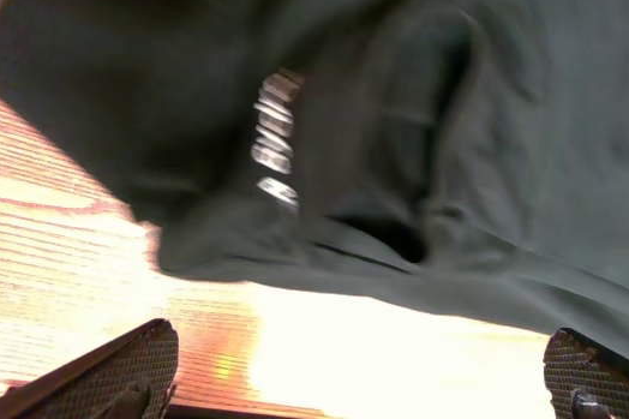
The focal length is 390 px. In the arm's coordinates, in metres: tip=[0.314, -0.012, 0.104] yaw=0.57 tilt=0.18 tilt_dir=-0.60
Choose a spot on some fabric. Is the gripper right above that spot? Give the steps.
Fabric: at (451, 150)
Spot straight below the gripper: (346, 138)
Error right in the image: about 0.053 m
Error up in the image: about -0.009 m
Image right, in the arm's axes = (cos(yaw), sin(yaw)) = (cos(0.57), sin(0.57)) = (0.842, 0.540)
Image up, in the arm's axes = (-sin(yaw), cos(yaw)) = (-0.540, 0.842)
Move = error right * image right + error up * image up = 0.053 * (0.842, 0.540) + (-0.009) * (-0.540, 0.842) = (0.049, 0.021) m
Target = tip + move = (0.314, -0.012) + (0.049, 0.021) = (0.363, 0.009) m
Length of the move = sqrt(0.049^2 + 0.021^2) = 0.053 m
Lined up (within 0.02 m)? 0.053 >= 0.02, so no
